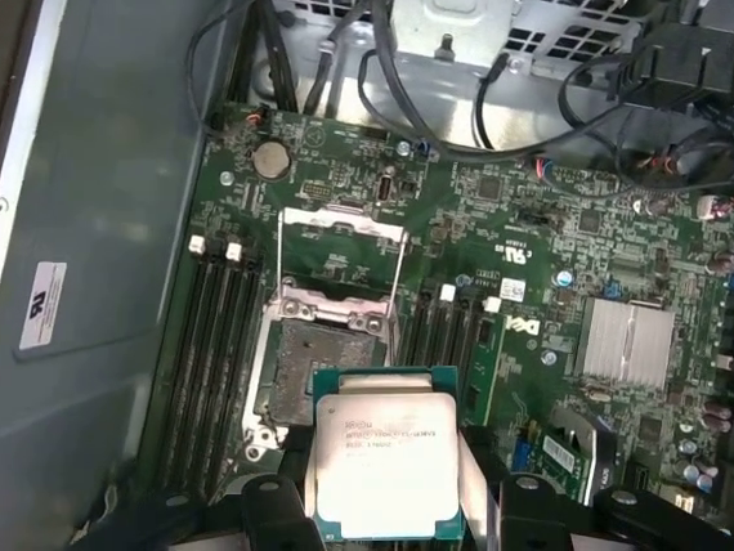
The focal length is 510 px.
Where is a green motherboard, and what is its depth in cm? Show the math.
Position in the image: (520, 273)
Endpoints: (174, 290), (713, 393)
Apparent size = sqrt((713 - 174)^2 + (393 - 290)^2) = 549 px
Actual size: about 30.2 cm
Distance from the camera = focal length * actual size / apparent size = 510 * 30.2 / 549 = 28.1 cm
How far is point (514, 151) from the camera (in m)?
0.278
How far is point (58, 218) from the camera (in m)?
0.175
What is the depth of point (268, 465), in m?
0.278
